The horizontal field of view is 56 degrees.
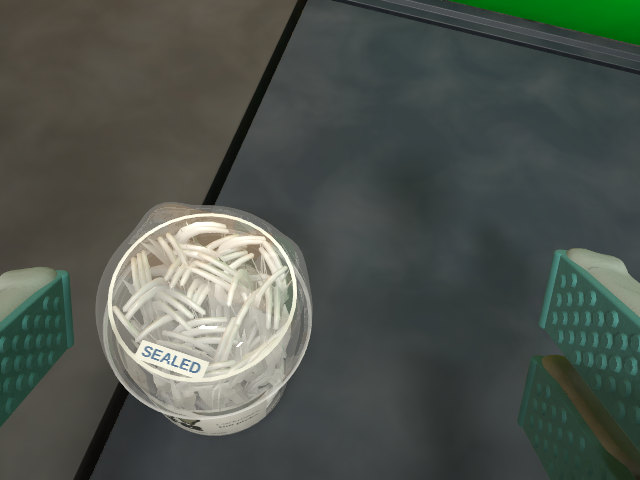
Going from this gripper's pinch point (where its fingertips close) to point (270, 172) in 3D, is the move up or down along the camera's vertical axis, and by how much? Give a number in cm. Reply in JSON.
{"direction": "up", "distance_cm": 5.6}

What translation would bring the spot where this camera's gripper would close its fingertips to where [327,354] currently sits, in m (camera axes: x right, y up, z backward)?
(0.007, -0.029, -0.134)

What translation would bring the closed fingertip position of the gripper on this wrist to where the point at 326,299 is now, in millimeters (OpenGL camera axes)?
(7, -7, -148)

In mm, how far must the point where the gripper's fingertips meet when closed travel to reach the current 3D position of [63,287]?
53

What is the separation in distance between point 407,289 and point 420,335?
2.3 cm

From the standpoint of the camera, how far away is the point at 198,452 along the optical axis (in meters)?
0.238

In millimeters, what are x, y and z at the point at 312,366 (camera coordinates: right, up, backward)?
(-3, -55, -260)

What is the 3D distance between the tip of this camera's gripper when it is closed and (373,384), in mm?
138

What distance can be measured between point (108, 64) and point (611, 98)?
29.8cm

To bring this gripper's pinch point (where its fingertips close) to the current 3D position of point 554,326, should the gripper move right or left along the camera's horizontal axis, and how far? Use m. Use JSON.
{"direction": "right", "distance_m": 0.053}

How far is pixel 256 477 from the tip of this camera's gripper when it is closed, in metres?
0.130

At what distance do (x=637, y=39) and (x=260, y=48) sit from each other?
237mm

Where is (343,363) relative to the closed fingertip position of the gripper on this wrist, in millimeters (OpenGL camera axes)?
(14, -33, -133)

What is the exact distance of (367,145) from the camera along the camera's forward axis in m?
0.326

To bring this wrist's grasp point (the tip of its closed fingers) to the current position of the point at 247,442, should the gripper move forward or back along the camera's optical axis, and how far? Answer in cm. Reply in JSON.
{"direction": "forward", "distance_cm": 11.3}

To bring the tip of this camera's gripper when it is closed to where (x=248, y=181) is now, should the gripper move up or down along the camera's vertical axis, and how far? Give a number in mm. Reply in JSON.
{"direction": "up", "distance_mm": 51}

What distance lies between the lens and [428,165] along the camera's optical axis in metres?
0.322

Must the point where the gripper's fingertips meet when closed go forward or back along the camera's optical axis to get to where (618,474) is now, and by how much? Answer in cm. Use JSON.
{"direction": "back", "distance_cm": 2.8}

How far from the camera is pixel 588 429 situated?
0.112m

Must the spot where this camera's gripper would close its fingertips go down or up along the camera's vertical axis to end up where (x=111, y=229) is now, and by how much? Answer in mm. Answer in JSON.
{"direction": "up", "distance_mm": 26}
